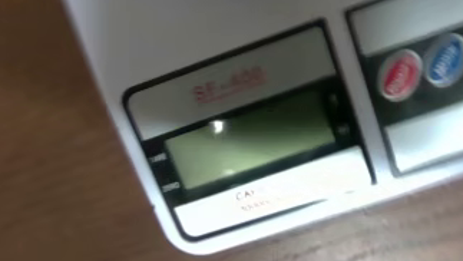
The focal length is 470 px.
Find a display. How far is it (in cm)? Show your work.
Position in the image: (240, 144)
Edge pixels: (174, 163), (326, 115)
Size in the image = sqrt((326 - 174)^2 + (163 - 115)^2) = 159 px
Actual size ≈ 5.1 cm
Distance = focal length * actual size / size in the image = 470 * 5.1 / 159 = 15.1 cm
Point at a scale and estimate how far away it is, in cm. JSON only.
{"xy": [321, 86], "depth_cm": 14.3}
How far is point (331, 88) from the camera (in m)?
0.14
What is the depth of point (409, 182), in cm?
15.1
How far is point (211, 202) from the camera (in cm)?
15.4
